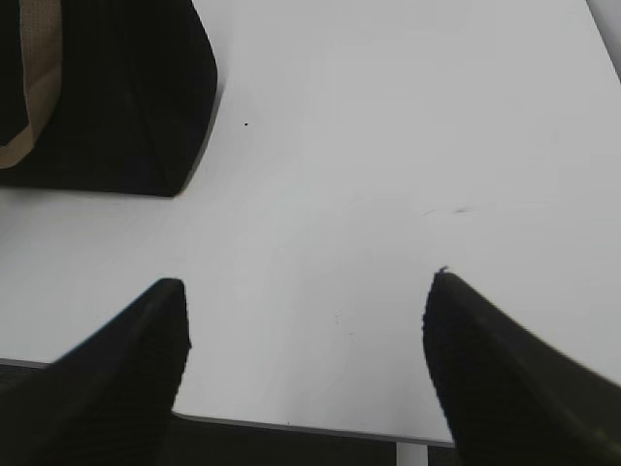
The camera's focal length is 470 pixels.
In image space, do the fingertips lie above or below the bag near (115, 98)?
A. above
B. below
B
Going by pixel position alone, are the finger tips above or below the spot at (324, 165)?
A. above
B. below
B
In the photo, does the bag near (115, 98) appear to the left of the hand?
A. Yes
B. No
A
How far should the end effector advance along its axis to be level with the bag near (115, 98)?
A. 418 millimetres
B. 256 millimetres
B
